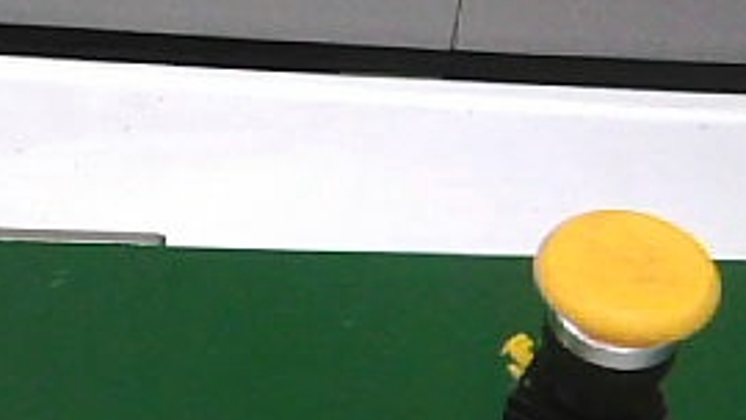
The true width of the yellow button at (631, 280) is 0.036 meters.
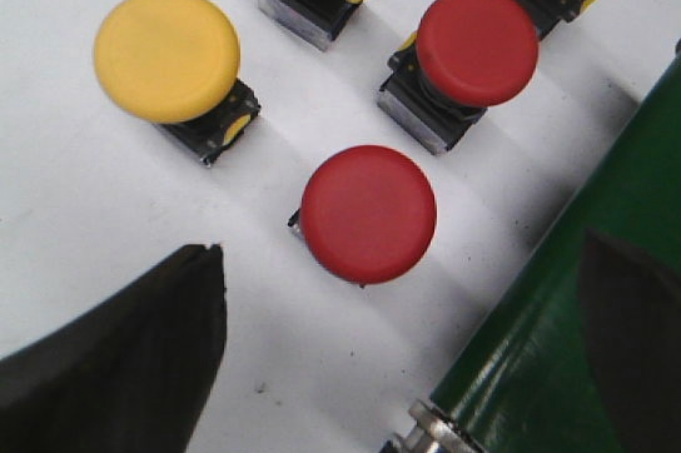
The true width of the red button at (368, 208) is 0.037 meters.
